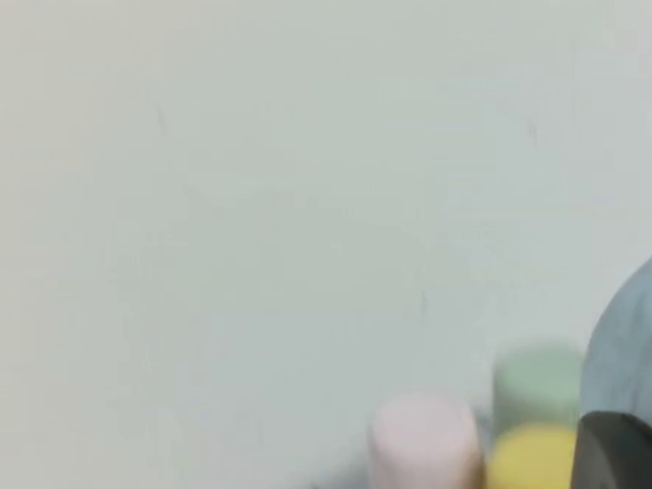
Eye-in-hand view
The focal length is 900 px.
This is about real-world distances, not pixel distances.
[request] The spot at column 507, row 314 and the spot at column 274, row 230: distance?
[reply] About 226 millimeters
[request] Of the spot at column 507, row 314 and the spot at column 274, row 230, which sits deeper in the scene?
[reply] The spot at column 507, row 314
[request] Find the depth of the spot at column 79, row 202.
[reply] About 526 millimeters
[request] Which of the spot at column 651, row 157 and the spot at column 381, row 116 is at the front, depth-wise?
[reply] The spot at column 381, row 116
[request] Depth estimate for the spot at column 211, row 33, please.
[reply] About 526 millimeters
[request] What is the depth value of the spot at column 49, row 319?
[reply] About 542 millimeters
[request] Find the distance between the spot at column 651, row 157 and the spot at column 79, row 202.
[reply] About 457 millimeters
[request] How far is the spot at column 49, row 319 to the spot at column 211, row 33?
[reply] About 197 millimeters
